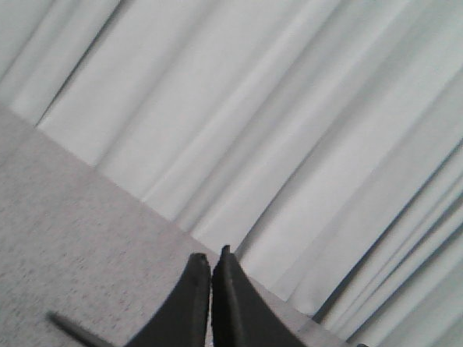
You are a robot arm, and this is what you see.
how much sideways and how much vertical for the gripper to target the point near 82,336
Report lengths in mm.
=> Left: 98 millimeters and down: 148 millimeters.
How far forward along the gripper's axis does the point near 82,336 sit relative to the gripper's fingertips (mm)?
=> 135 millimeters.
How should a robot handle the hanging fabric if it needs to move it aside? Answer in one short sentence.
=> Grip a fold gently and slide it sideways without yanking.
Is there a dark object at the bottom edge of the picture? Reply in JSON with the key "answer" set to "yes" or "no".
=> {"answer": "yes"}
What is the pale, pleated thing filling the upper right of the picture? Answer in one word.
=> Curtain
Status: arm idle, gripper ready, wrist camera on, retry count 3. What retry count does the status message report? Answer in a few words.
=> 3 retries
